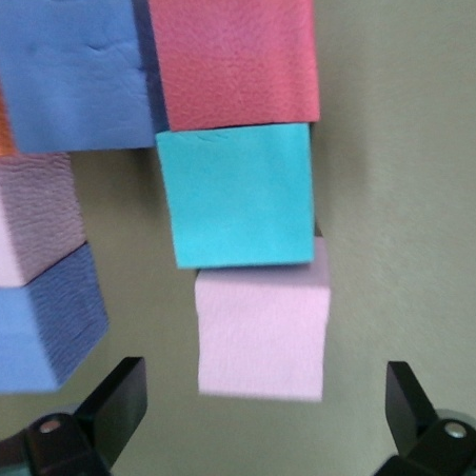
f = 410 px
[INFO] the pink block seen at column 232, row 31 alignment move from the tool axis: left: 0.5 inches and up: 5.3 inches
